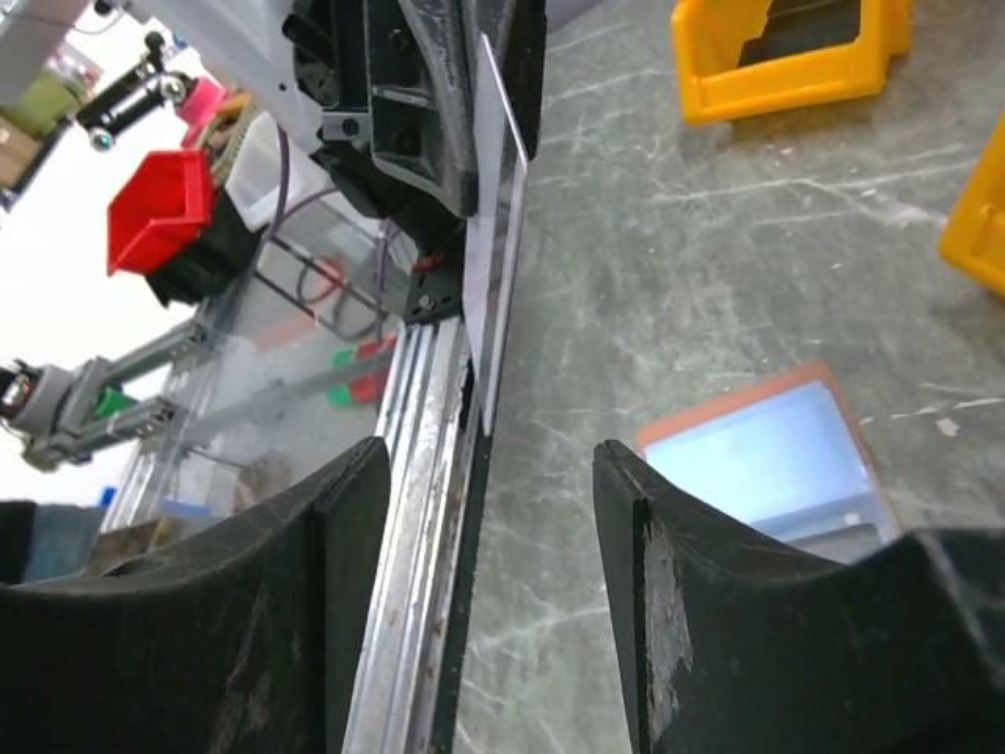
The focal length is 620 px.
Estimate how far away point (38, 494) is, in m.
1.001
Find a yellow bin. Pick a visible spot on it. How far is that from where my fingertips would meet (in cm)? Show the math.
Where the fingertips would meet: pixel (501, 442), depth ≈ 14.9 cm
Yellow bin: pixel (762, 74), depth ≈ 37.1 cm
Forward = object depth − fingertip depth = 37.1 − 14.9 = 22.2 cm
Right of the fingertips ≈ 15.3 cm
Down from the fingertips ≈ -19.7 cm
Distance = √(forward² + right² + down²) = √(22.2² + 15.3² + (-19.7)²) = 33.4 cm
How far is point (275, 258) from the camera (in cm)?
83.1
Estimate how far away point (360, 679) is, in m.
0.388
